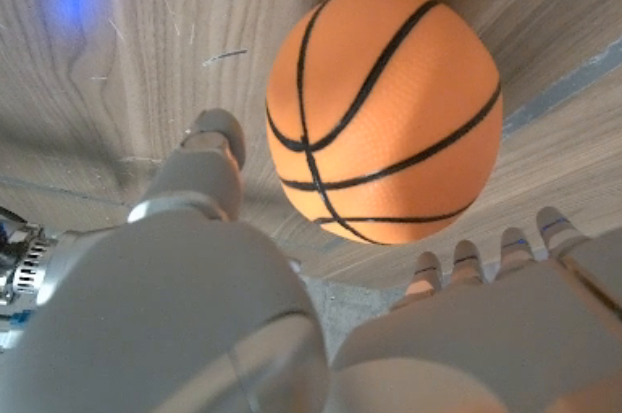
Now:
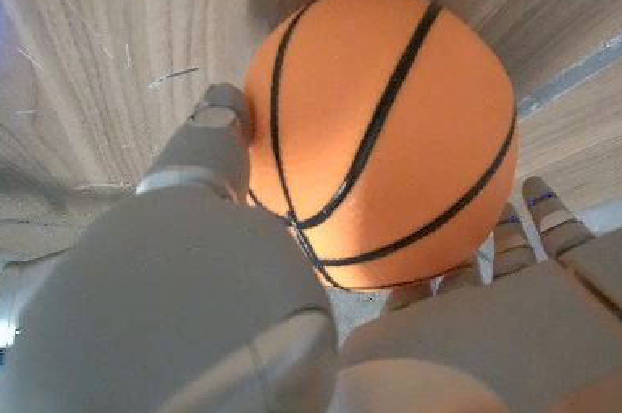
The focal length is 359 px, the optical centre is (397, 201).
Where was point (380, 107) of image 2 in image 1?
[386, 59]
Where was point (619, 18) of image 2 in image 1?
[598, 37]
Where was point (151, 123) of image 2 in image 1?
[198, 100]
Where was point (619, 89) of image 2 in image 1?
[606, 107]
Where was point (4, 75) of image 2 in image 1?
[92, 42]
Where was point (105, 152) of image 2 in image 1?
[154, 125]
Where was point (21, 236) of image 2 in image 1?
[61, 208]
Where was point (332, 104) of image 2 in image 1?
[350, 54]
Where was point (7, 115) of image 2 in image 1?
[84, 80]
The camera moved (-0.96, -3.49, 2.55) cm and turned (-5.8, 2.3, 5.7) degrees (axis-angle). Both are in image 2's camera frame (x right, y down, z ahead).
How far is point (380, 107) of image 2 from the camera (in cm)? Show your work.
In image 1: (386, 59)
Lens distortion: small, but non-square pixels can throw off triangulation
Depth by eye ≈ 9.6 cm
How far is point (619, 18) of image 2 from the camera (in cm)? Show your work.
In image 1: (598, 37)
Lens distortion: small, but non-square pixels can throw off triangulation
Depth by eye ≈ 16.7 cm
